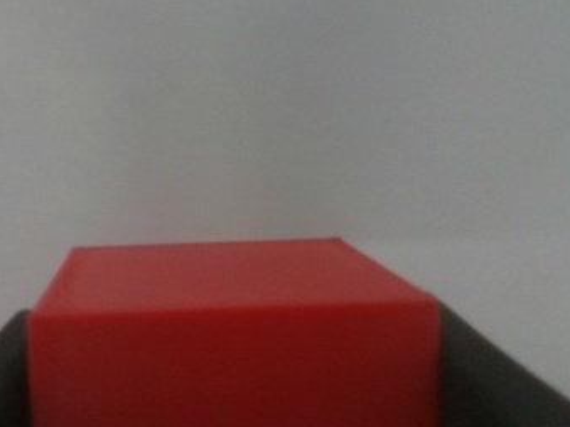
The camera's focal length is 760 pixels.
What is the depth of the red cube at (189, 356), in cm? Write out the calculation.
Real span ≈ 5.4 cm
Edges: (31, 356), (437, 356)
Span in pixels = 437 - 31 = 406 px
Depth = focal length * real span / span in pixels = 760 * 5.4 / 406 = 10.1 cm
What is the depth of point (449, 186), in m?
0.187
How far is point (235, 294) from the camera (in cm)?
10.5
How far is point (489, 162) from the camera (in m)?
0.187
